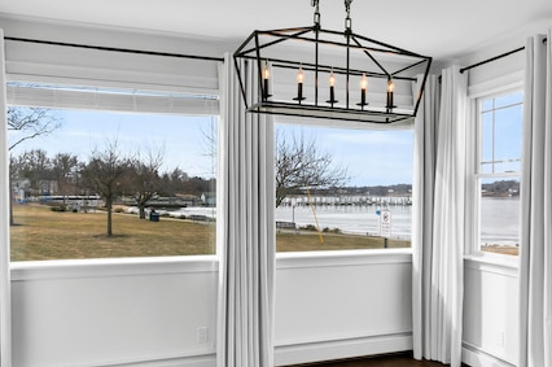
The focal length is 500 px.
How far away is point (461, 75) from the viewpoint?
4.34 m

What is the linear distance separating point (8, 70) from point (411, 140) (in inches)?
137

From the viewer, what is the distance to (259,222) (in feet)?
13.0

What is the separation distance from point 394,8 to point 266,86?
1.74 meters

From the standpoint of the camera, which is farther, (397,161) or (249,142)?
(397,161)

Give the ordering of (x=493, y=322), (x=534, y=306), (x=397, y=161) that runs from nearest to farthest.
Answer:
(x=534, y=306)
(x=493, y=322)
(x=397, y=161)

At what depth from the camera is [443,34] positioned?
12.8ft

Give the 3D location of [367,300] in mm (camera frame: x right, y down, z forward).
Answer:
(829, 1065, 4553)

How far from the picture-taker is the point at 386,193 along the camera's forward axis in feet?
15.8

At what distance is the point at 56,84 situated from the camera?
363cm

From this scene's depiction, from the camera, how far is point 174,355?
384 cm

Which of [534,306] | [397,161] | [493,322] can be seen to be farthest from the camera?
[397,161]

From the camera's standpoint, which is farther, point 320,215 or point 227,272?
point 320,215

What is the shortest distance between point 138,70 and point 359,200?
2280 millimetres

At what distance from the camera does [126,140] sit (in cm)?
392

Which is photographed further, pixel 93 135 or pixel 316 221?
pixel 316 221

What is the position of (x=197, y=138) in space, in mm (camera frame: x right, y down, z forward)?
(-643, -368, 4094)

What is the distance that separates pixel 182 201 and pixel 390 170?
2.01m

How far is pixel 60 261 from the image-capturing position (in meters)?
3.69

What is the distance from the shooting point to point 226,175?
3.87 metres

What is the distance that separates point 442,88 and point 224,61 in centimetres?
193

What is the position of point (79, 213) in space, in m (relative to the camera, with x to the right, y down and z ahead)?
(-1.51, 0.23, 3.78)

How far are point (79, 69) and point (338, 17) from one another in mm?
1892
